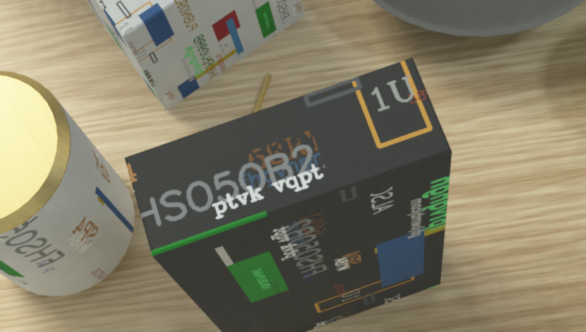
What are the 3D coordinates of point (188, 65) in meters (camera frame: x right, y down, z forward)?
(-0.052, -0.051, 0.508)

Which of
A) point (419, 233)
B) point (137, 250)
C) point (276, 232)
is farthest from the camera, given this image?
point (137, 250)

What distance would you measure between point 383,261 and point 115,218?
138 mm

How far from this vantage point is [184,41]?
0.49 m

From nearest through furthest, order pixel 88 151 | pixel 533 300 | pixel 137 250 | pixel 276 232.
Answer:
pixel 276 232 → pixel 88 151 → pixel 533 300 → pixel 137 250

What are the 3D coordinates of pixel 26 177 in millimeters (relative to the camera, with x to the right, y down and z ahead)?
(-107, 5, 405)

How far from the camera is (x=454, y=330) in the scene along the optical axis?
474 mm

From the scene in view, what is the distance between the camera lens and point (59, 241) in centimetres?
43.6

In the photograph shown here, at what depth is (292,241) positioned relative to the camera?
0.35 metres

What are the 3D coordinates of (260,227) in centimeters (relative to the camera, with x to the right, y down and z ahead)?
(-1.1, 2.0, 32.6)

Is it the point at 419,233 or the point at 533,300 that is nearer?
the point at 419,233

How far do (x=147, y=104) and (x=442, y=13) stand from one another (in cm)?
16.1

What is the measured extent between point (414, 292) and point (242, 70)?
0.490 feet

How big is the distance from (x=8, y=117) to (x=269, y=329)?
0.15 m

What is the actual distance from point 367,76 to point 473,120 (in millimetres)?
192

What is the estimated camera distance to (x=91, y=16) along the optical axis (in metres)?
0.56

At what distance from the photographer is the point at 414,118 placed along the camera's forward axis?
1.060 feet

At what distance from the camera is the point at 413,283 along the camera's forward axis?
1.519 feet

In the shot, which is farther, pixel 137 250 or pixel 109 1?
pixel 137 250

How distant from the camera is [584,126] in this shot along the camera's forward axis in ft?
1.65

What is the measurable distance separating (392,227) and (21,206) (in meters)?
0.15

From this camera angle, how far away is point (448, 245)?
0.49m

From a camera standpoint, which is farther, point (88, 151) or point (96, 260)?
point (96, 260)
